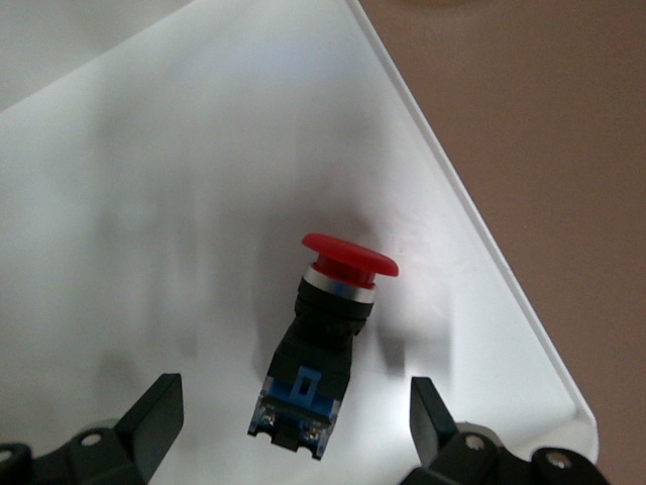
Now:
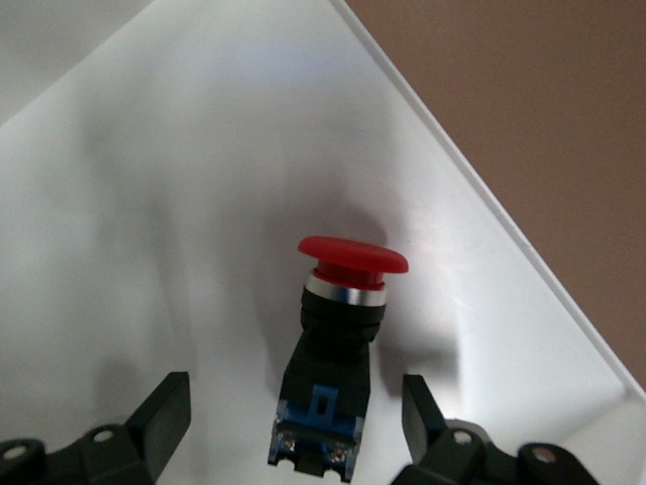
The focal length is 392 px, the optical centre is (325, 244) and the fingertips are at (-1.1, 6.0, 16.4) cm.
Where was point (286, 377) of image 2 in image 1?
[276, 356]
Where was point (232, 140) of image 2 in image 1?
[247, 138]
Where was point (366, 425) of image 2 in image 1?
[342, 409]
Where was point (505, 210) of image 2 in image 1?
[491, 234]
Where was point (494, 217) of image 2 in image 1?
[480, 239]
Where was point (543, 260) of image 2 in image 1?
[519, 283]
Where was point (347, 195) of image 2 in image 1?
[349, 200]
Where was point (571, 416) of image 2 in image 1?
[527, 428]
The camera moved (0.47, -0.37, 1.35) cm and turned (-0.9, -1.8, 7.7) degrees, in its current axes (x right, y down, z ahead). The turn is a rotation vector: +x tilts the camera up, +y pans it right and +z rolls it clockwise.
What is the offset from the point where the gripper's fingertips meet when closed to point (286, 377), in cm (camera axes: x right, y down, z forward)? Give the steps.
Same point in image 1: (276, 356)
Lens distortion: small
Corrected for the turn = (276, 356) rotated by (0.9, 1.8, -7.7) degrees = (304, 354)
Parallax in y = 354 - 377 = -23 px
Pixels from centre = 354 - 244 = 110 px
Depth = (focal length · move down - pixels from centre · move ahead) / parallax = (392 · (-0.37) - 110 · 1.35) / (-23) = (-145.04 - 148.5) / (-23) = -293.54 / (-23) = 12.8 cm
Right of the camera = (x - centre x) · depth / focal length = (286 - 325) · 12.8 / 392 = -1.3 cm
Down from the camera = (y - centre y) · depth / focal length = (377 - 244) · 12.8 / 392 = 4.3 cm
Offset = (right, down, depth) - fingertips = (-1.3, 4.3, 12.8) - (-1.1, 6.0, 16.4) = (-0.2, -1.7, -3.6) cm
If I closed now, would that point be between the fingertips? no
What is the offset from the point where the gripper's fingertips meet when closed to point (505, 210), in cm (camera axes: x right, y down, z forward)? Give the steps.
Same point in image 1: (491, 234)
Lens distortion: small
Corrected for the turn = (491, 234) rotated by (0.9, 1.8, -7.7) degrees = (503, 204)
Parallax in y = 204 - 210 = -6 px, too small to triangulate
Depth ≈ 15.7 cm
Right of the camera = (x - centre x) · depth / focal length = (505 - 325) · 15.7 / 392 = 7.2 cm
Down from the camera = (y - centre y) · depth / focal length = (210 - 244) · 15.7 / 392 = -1.4 cm
Offset = (right, down, depth) - fingertips = (7.2, -1.4, 15.7) - (-1.1, 6.0, 16.4) = (8.3, -7.4, -0.7) cm
If I closed now, would that point be between the fingertips? no
